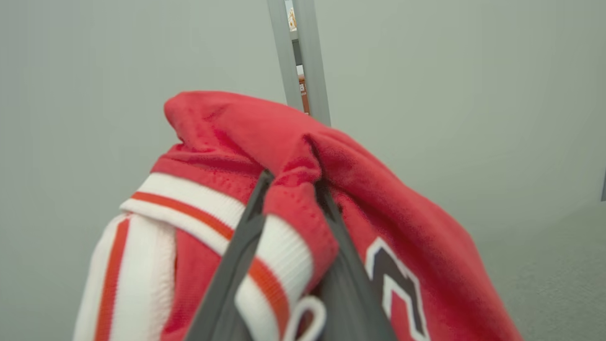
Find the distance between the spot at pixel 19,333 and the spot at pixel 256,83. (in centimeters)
About 68.3 cm, straight-line.

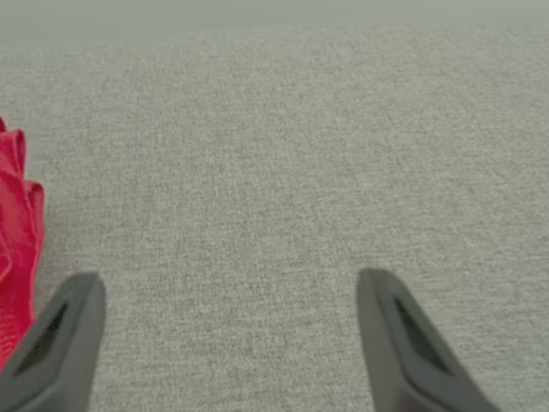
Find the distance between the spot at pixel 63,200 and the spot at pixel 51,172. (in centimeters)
About 2.2 cm, straight-line.

